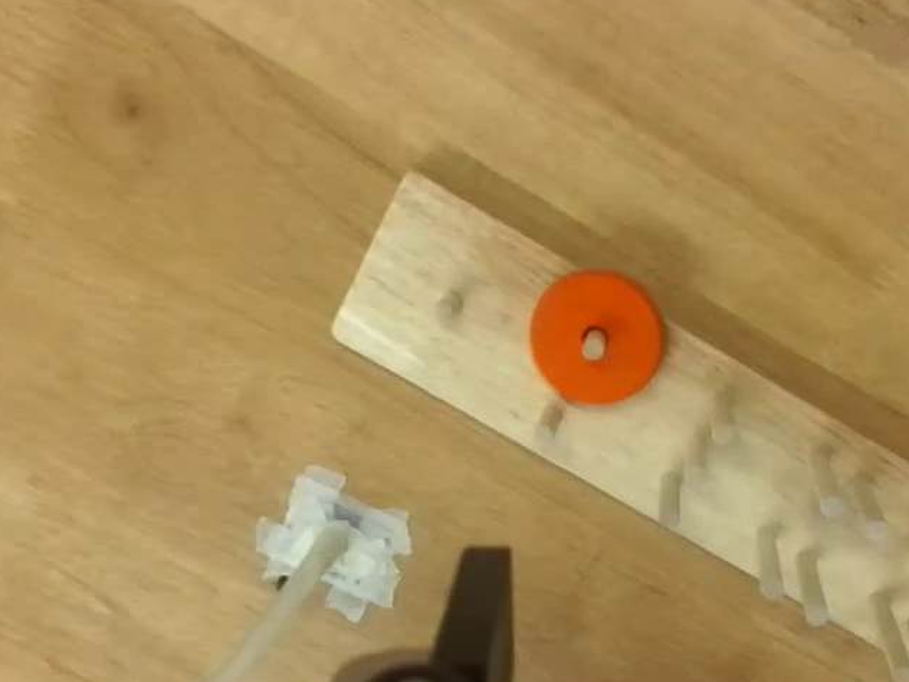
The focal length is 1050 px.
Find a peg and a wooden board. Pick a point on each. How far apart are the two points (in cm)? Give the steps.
Peg: at (594, 346), depth ~ 28.5 cm
Wooden board: at (610, 449), depth ~ 31.1 cm
Gap in the image plane ~ 2.8 cm
Depth gap = 31.1 - 28.5 = 2.6 cm
Distance = sqrt(gap in the image plane**2 + depth gap**2) = sqrt(2.8**2 + 2.6**2) = 3.8 cm
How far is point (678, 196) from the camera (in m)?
0.294
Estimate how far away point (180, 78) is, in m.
0.293
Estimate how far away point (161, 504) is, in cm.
33.8
